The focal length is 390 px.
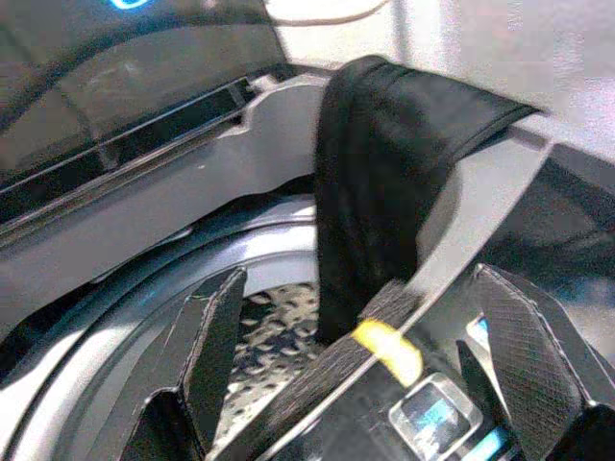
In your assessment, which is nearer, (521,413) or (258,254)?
(521,413)

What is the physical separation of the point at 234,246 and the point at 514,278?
0.36 metres

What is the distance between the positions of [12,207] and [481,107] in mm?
344

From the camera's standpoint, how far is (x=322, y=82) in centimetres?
33.0

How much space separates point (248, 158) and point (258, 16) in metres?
0.13

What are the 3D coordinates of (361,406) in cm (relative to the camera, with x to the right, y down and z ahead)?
(1.3, 5.2, 11.5)

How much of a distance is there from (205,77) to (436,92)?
0.22 metres

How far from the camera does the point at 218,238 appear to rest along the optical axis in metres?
0.43

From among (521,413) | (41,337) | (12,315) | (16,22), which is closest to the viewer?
(521,413)

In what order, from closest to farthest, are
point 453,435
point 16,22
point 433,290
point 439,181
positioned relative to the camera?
1. point 453,435
2. point 433,290
3. point 439,181
4. point 16,22

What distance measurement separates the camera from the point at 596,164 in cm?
17.1

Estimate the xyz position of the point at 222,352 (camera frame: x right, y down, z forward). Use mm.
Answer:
(-22, 29, 90)

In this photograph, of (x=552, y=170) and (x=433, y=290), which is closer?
(x=433, y=290)

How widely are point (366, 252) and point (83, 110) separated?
10.26 inches

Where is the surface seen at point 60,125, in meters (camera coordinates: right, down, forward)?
(-0.209, -0.085, 0.316)

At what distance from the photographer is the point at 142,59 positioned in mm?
330

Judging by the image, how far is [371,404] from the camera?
0.12 meters

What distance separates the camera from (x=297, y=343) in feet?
1.84

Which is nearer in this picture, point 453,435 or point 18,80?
point 453,435

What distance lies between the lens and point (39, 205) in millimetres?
309

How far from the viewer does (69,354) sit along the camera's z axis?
0.36 metres

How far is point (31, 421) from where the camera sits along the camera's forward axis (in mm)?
318

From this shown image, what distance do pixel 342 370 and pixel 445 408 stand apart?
0.03 metres
